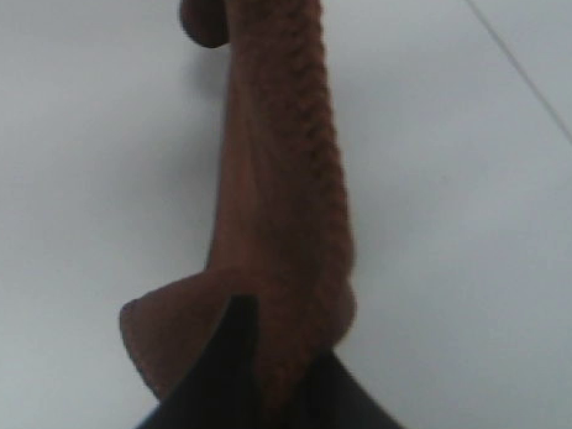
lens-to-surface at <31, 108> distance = 34.8 cm.
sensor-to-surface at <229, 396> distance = 8.2 cm.
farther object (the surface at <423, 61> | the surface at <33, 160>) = The surface at <423, 61>.
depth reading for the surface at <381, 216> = 36.9 cm.
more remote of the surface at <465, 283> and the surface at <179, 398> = The surface at <465, 283>.
